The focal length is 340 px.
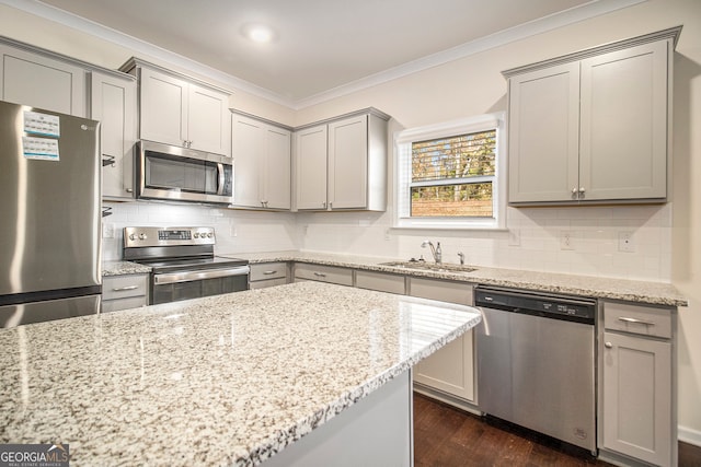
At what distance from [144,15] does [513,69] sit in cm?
280

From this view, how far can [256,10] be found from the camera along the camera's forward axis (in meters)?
2.56

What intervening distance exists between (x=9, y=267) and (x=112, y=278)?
1.96 ft

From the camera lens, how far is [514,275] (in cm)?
245

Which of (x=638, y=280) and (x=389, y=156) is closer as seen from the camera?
(x=638, y=280)

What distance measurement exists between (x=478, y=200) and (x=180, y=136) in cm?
270

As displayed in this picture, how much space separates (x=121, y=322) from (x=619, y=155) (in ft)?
8.77

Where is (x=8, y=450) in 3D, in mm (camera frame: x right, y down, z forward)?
(-489, 310, 492)

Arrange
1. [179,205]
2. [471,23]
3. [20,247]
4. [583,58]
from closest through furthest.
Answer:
1. [20,247]
2. [583,58]
3. [471,23]
4. [179,205]

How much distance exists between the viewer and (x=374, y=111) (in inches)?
135

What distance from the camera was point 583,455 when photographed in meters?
1.97

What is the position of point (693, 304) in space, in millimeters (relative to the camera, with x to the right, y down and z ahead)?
(2115, 439, 2119)

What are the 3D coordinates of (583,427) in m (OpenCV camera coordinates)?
(1.31, 1.09, 1.93)

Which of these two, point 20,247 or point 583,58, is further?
point 583,58

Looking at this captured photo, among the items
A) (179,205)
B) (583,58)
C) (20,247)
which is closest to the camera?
(20,247)

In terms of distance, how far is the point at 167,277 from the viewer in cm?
262

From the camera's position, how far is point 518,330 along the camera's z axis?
7.04 feet

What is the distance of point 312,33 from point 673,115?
2567 mm

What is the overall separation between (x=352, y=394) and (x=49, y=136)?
90.4 inches

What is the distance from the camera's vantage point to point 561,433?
2004 mm

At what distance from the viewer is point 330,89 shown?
4.08 metres

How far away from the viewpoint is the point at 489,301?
2273 mm
